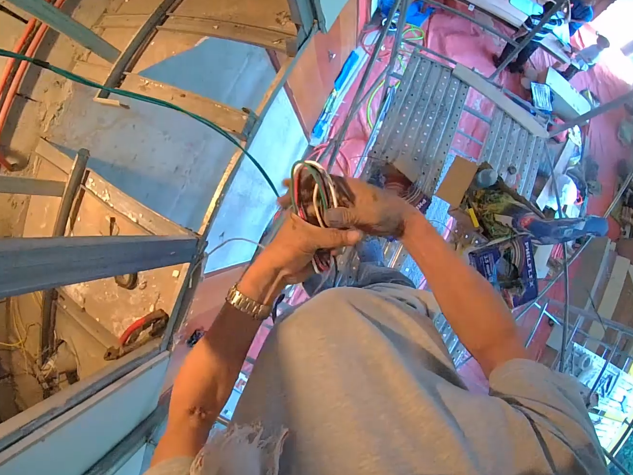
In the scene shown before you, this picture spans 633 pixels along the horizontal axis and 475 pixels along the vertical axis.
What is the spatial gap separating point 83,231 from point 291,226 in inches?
24.44

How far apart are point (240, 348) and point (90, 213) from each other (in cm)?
56.3

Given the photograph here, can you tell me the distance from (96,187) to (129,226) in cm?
16.4

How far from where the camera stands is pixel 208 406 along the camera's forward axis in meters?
0.353

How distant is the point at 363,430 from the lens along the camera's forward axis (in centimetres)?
20.6

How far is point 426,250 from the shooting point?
391 millimetres

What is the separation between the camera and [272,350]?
362 mm

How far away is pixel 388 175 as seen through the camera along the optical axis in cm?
144.3

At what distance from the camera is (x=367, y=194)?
0.384m

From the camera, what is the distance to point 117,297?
0.581 m

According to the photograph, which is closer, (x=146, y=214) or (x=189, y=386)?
(x=189, y=386)

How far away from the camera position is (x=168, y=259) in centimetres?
45.1

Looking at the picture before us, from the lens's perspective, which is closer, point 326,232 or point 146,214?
point 326,232

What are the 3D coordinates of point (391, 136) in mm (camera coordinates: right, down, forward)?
(405, -547, 1505)

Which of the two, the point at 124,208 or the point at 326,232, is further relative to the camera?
the point at 124,208

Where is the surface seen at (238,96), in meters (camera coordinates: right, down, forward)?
(-0.475, -0.860, 1.619)

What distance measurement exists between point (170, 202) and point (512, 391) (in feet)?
5.692

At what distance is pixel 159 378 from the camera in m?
0.556

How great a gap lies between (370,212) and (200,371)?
310 mm

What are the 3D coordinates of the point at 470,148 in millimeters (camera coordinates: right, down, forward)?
(2468, -1432, 4142)

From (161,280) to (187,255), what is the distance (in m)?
0.129
